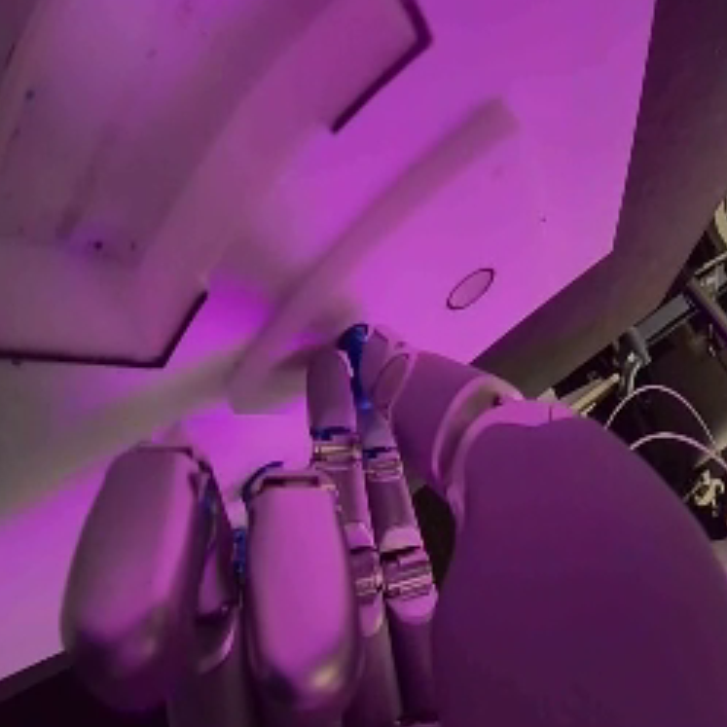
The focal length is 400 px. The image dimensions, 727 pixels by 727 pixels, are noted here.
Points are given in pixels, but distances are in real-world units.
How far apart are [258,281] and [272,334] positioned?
0.071 ft

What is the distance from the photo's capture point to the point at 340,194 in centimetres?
9.8

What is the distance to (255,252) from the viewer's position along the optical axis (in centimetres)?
9.9

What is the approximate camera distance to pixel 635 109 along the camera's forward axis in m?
0.120

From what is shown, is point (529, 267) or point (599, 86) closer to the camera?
point (599, 86)

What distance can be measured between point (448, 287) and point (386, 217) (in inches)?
2.13

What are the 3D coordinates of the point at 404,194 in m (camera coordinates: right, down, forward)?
(0.010, -0.037, 0.106)

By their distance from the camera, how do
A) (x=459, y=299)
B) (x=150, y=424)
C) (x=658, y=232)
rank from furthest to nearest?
(x=658, y=232), (x=459, y=299), (x=150, y=424)

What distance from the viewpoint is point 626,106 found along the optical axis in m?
0.117

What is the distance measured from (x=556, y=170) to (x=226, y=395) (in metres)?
0.134

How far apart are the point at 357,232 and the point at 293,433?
0.098 meters

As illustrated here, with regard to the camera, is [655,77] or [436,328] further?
[436,328]

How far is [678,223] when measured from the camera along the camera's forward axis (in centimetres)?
24.5

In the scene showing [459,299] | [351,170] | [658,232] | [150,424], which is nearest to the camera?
[351,170]

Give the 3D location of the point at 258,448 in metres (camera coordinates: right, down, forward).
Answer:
(-0.049, 0.029, 0.178)

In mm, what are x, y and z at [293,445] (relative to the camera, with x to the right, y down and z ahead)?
(-35, 31, 194)

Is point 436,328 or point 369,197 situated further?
point 436,328

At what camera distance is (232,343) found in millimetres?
120

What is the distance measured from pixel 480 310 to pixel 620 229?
4.28 inches

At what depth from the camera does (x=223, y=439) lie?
15.7cm

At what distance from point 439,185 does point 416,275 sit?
34 millimetres

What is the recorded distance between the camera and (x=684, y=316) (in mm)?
1062

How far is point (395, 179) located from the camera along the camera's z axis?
0.103 m
